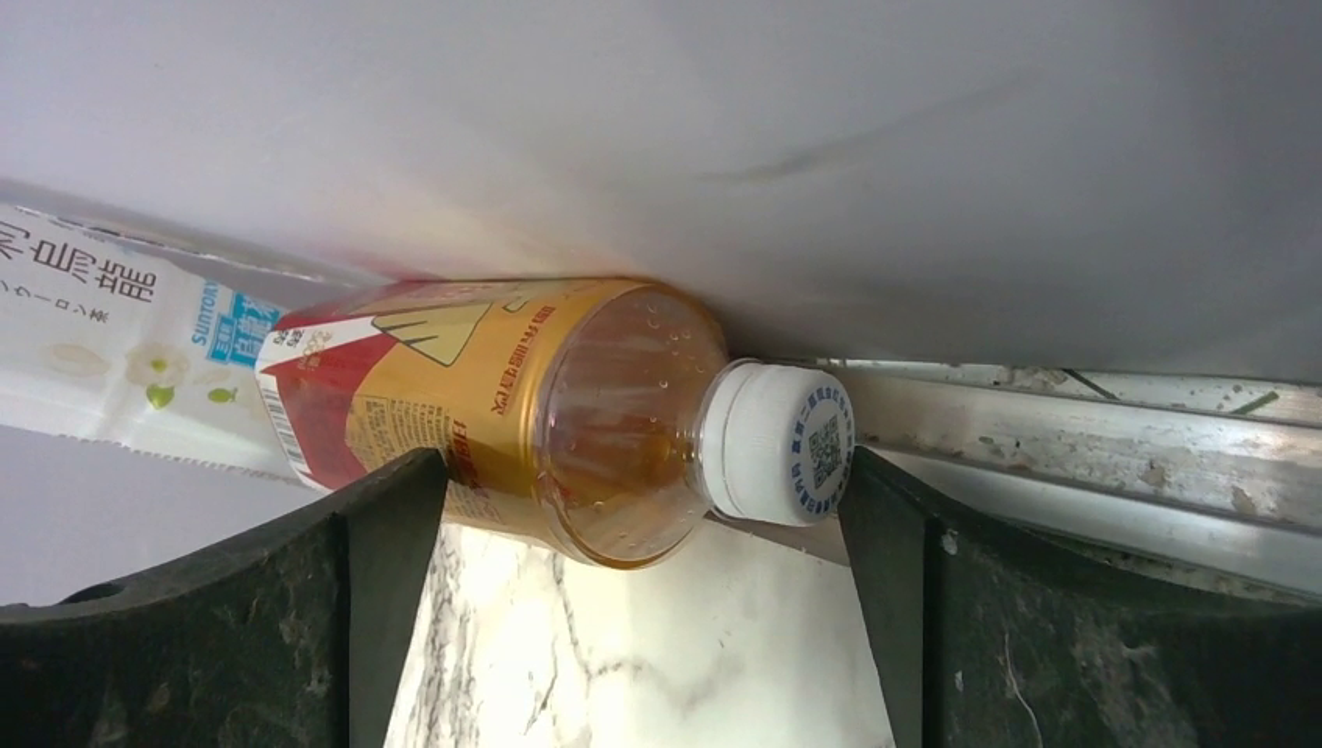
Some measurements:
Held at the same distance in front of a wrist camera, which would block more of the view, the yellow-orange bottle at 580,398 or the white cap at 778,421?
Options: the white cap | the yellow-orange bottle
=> the yellow-orange bottle
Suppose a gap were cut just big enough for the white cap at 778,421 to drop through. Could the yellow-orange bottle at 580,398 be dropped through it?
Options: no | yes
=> no
